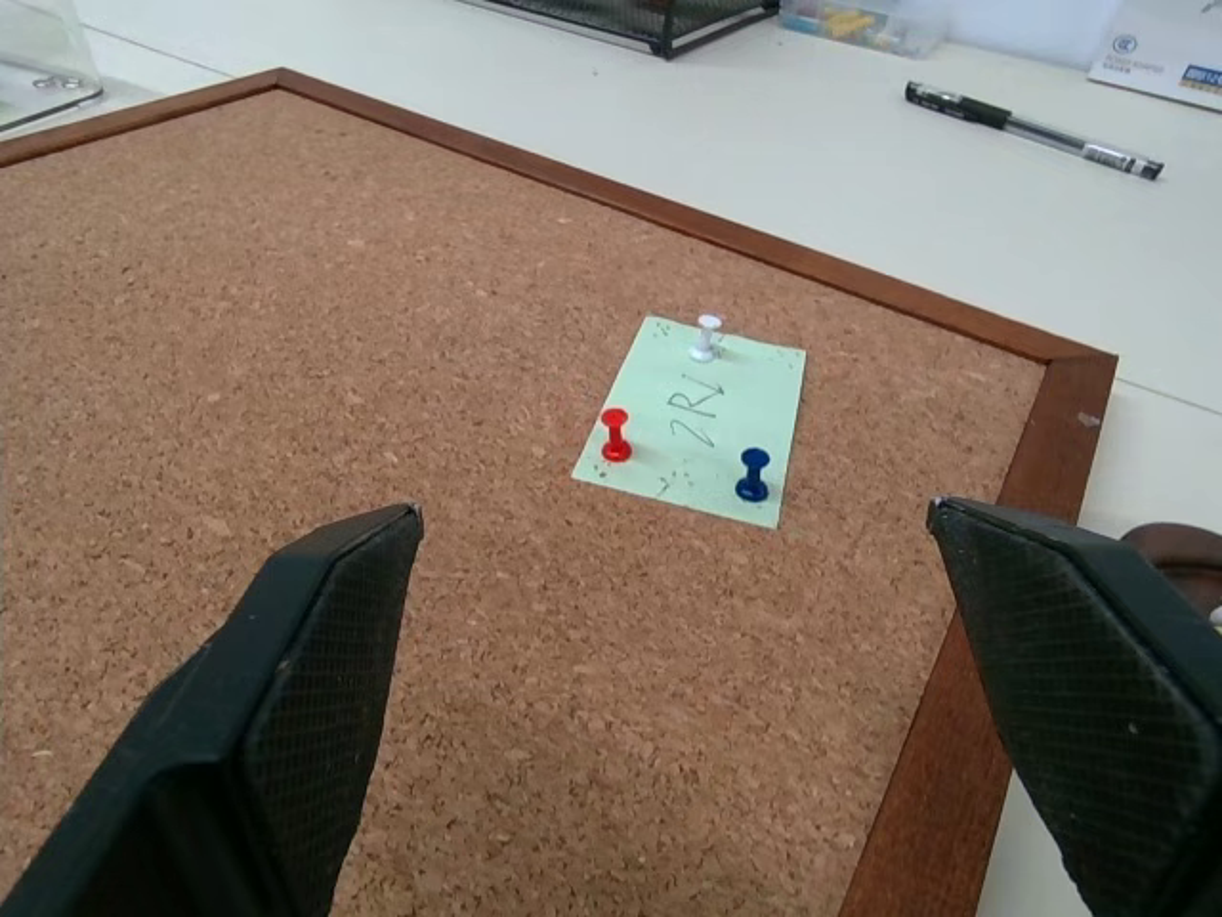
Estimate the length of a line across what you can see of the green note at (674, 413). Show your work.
Actual span ≈ 5.0 cm
Edge pixels: (606, 398), (792, 441)
Apparent span = √((792 - 606)² + (441 - 398)²) = 191 px
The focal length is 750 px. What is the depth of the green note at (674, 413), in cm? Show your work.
Distance from the camera = focal length × actual span / apparent span = 750 × 5.0 / 191 = 19.6 cm
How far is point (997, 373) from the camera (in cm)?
22.6
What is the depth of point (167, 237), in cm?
25.0
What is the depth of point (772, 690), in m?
0.144
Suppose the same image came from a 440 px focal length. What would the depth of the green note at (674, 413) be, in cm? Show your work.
Distance from the camera = focal length × actual span / apparent span = 440 × 5.0 / 191 = 11.5 cm
